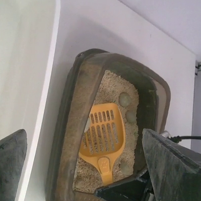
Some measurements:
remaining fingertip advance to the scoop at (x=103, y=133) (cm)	14
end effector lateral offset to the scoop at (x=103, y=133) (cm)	right by 4
